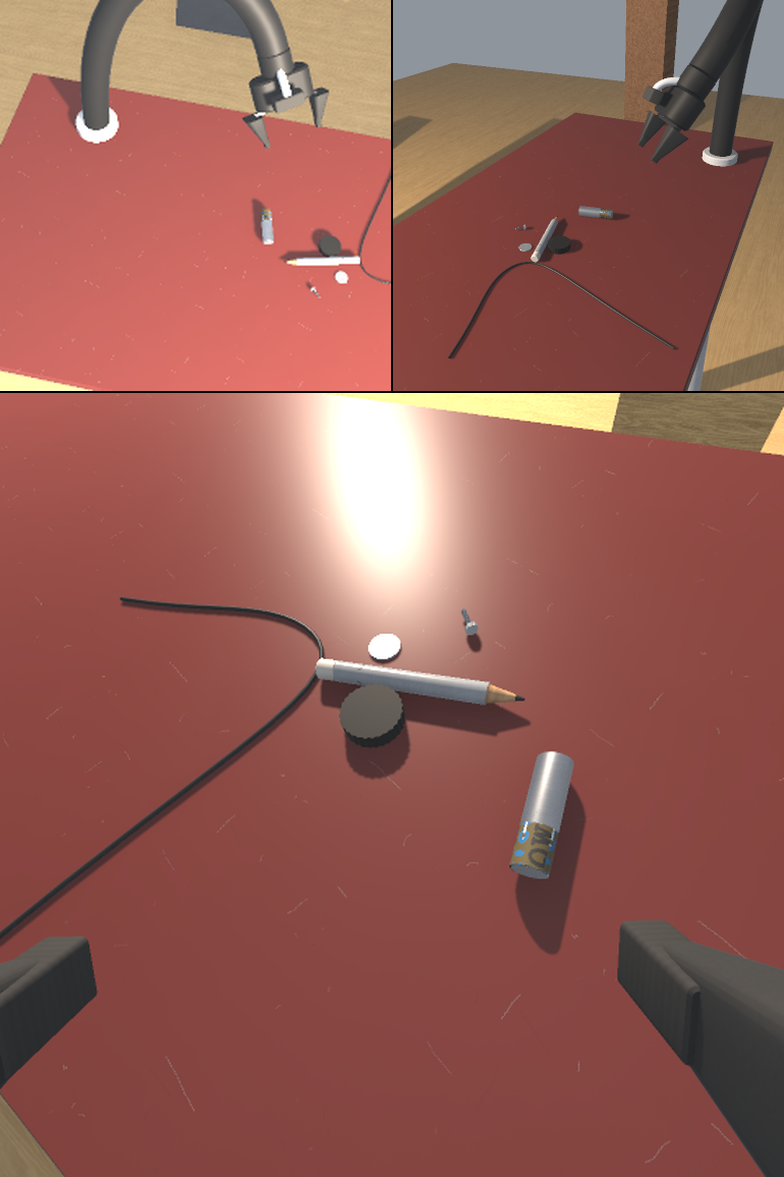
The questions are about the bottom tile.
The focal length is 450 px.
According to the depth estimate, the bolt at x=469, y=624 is 0.323 meters from the camera.
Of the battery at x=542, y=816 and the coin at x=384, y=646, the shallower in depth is the battery.
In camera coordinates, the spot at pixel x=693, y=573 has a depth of 0.320 meters.
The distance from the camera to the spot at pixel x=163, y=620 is 0.398 meters.
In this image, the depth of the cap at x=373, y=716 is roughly 0.299 meters.
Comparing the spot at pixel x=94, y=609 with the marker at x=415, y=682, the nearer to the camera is the marker at x=415, y=682.
